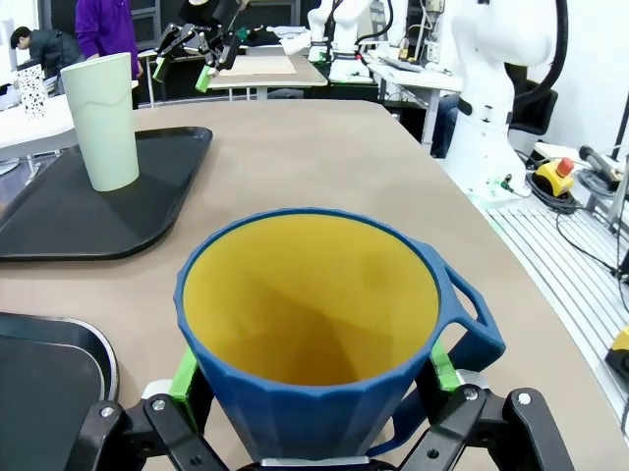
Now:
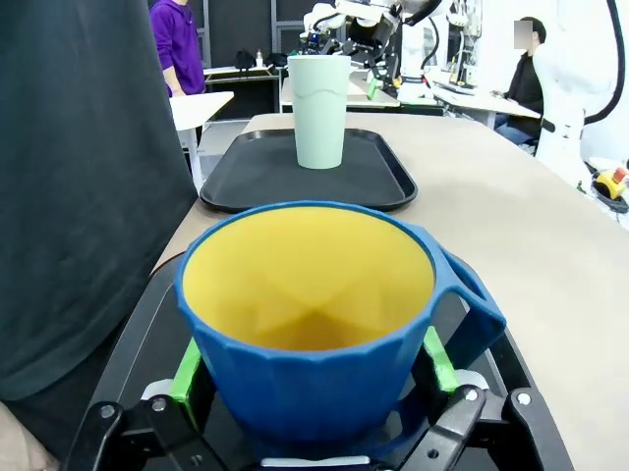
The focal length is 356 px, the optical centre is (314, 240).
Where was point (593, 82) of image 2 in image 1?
[522, 51]
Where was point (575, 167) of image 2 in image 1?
[502, 158]
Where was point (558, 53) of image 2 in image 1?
[477, 13]
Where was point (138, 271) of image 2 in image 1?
out of view
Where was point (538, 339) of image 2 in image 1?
out of view
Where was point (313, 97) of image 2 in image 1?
[82, 112]
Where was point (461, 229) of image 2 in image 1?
hidden
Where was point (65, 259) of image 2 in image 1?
out of view
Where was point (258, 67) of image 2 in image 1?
hidden
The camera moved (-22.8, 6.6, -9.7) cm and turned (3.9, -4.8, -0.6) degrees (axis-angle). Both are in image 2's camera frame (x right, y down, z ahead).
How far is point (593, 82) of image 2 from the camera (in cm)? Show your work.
Same point in image 1: (522, 51)
Lens distortion: too large to triangulate
Depth by eye ≈ 57.4 cm
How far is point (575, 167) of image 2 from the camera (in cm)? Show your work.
Same point in image 1: (502, 158)
Lens distortion: too large to triangulate
Depth by eye ≈ 72.6 cm
